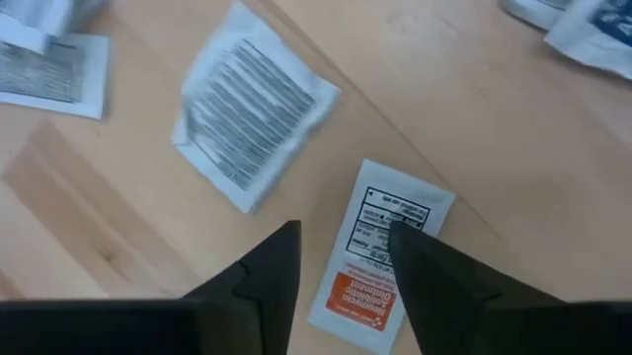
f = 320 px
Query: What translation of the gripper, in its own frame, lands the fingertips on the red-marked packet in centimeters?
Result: 0.4 cm to the right, 2.3 cm down, 1.1 cm back.
